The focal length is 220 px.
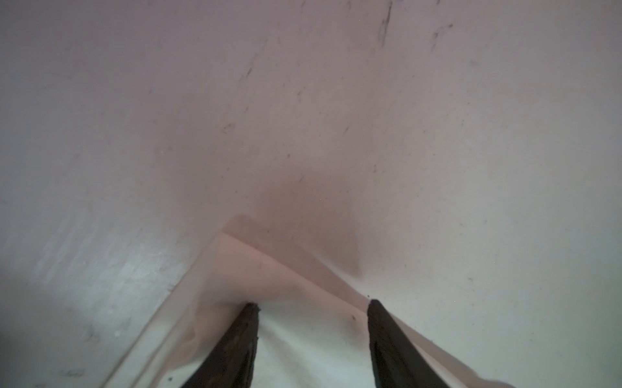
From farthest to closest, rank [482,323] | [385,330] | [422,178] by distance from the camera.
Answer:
[482,323]
[422,178]
[385,330]

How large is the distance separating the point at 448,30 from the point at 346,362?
161 mm

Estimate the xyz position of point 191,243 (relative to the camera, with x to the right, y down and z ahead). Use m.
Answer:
(-0.049, 0.020, 0.087)

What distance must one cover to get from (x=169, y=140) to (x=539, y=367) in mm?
265

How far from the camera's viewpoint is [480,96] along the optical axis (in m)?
0.108

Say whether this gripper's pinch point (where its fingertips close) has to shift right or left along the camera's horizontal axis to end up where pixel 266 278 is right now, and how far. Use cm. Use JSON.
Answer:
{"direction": "left", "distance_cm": 2.0}

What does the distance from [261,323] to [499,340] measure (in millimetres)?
153

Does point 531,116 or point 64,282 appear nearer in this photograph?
point 64,282

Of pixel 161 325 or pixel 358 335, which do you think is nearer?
pixel 161 325

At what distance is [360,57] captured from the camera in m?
0.091

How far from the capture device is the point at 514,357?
14.7 cm

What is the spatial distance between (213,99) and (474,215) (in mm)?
138

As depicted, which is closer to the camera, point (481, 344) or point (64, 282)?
point (64, 282)

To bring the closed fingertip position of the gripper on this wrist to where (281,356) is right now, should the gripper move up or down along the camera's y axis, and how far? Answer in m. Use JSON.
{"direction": "down", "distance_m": 0.025}

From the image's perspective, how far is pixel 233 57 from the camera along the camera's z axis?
8.0 centimetres

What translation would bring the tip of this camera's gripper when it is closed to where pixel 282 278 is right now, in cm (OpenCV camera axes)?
(-1.3, -1.4, 0.3)

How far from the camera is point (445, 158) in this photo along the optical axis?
0.108 meters

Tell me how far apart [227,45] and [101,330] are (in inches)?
4.43

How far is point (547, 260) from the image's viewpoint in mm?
139

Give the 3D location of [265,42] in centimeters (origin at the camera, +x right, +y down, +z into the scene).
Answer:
(-1.8, -5.2, 8.2)

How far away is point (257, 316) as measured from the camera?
9.3 cm

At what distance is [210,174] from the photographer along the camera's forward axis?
3.34 inches

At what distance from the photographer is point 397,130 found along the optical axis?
0.329 feet

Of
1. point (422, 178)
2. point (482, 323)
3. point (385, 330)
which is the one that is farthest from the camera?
point (482, 323)

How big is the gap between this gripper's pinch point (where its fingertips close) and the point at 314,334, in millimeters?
20

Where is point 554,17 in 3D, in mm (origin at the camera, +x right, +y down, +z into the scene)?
(124, -83, 112)

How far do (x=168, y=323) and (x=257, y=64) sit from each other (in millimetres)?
104
